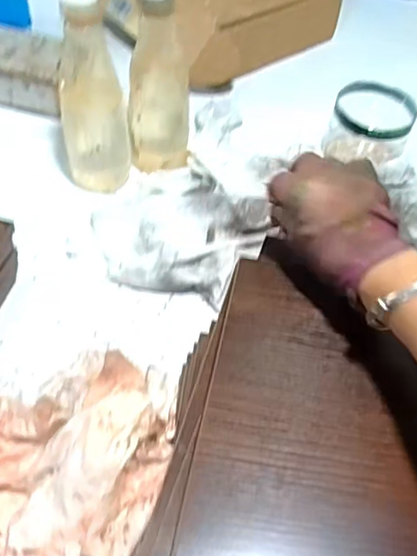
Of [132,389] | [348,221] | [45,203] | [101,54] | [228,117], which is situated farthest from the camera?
[228,117]

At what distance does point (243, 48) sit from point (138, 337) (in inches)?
19.93

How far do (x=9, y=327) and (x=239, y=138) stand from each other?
16.57 inches

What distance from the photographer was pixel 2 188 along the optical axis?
0.74 m

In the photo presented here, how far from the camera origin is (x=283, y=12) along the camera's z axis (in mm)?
898

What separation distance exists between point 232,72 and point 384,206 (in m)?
0.53

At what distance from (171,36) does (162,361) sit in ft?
1.19

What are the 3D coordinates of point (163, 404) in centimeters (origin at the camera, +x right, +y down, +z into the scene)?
(-4.1, 11.5, 52.0)

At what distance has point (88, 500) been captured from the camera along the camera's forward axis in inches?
17.26

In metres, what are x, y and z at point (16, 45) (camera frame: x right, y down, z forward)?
(-0.274, -0.331, 0.852)

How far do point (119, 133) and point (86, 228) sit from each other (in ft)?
0.39

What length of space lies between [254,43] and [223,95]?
88mm

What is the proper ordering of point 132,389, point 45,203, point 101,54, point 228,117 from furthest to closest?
point 228,117 > point 45,203 > point 101,54 > point 132,389

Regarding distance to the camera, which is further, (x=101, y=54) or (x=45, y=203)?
(x=45, y=203)

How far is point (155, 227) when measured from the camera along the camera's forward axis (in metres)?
0.66

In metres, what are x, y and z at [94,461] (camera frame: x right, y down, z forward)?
(-0.088, 0.143, 0.442)

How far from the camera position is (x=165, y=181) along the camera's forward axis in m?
0.76

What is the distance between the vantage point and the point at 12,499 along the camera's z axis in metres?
0.48

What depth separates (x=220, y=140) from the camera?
2.600ft

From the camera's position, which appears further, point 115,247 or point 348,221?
point 115,247

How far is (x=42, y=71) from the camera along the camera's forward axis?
808 millimetres

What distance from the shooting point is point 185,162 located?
2.513ft

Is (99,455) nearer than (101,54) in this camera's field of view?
Yes
